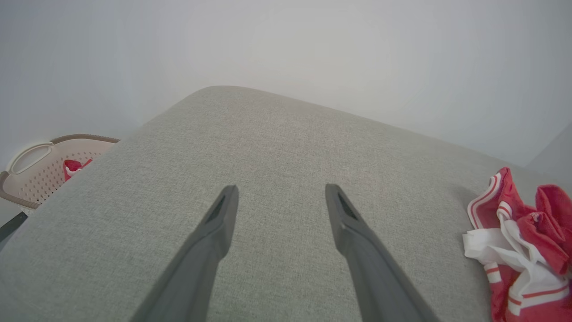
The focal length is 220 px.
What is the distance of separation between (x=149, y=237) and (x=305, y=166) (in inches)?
7.57

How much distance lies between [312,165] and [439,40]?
523mm

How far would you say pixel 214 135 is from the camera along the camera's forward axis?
0.322 metres

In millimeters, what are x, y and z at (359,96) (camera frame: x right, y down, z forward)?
(222, -172, 646)

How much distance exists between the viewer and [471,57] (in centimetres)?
54.8

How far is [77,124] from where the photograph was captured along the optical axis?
611 mm

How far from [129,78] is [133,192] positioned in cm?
69.4

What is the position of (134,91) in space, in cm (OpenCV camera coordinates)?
(-52.6, -22.2, 75.6)

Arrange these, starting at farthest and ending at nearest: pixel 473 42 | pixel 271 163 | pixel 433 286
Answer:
pixel 473 42 > pixel 271 163 > pixel 433 286

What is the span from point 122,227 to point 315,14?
0.594 metres

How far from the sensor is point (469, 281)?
215mm

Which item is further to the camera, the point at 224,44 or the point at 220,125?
the point at 224,44

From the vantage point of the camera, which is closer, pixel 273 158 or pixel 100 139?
pixel 273 158

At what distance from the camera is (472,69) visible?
56.3cm

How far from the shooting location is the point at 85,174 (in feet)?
0.761

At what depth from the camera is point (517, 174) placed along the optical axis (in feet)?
1.255

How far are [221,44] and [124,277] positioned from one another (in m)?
0.616

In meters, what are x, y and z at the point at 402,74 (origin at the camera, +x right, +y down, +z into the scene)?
(0.325, -0.222, 0.596)

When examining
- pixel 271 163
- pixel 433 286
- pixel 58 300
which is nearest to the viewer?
pixel 58 300

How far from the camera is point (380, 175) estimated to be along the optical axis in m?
0.310

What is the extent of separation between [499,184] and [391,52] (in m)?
0.437

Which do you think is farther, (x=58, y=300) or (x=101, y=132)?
(x=101, y=132)

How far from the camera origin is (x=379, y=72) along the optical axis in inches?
23.68
